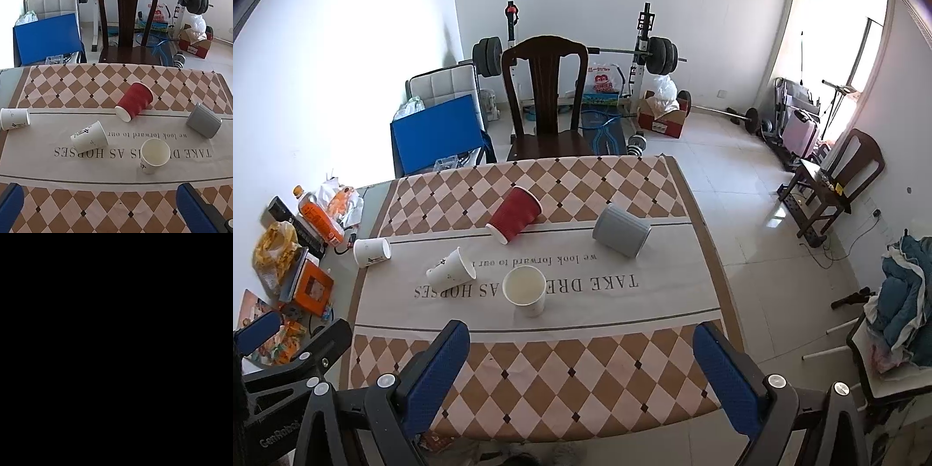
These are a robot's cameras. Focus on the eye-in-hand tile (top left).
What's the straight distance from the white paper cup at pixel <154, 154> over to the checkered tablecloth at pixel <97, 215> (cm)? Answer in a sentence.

Taking depth into account, the white paper cup at pixel <154, 154> and the checkered tablecloth at pixel <97, 215> are 22 centimetres apart.

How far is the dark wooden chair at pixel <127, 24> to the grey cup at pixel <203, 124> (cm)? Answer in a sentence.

The real-world distance between the dark wooden chair at pixel <127, 24> and the grey cup at pixel <203, 124> is approximately 106 centimetres.

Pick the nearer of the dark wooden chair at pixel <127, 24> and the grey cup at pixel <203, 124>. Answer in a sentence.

In this photo, of the dark wooden chair at pixel <127, 24> and the grey cup at pixel <203, 124>, the one closer to the camera is the grey cup.

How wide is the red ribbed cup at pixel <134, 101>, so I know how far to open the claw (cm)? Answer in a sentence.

The estimated width of the red ribbed cup at pixel <134, 101> is 8 centimetres.

